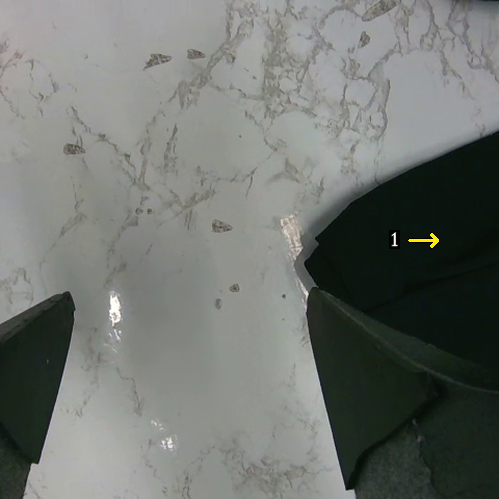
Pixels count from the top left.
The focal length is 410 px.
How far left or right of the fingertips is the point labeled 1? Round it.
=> 0.13 meters to the right.
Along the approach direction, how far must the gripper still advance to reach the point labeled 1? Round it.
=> 0.06 meters.
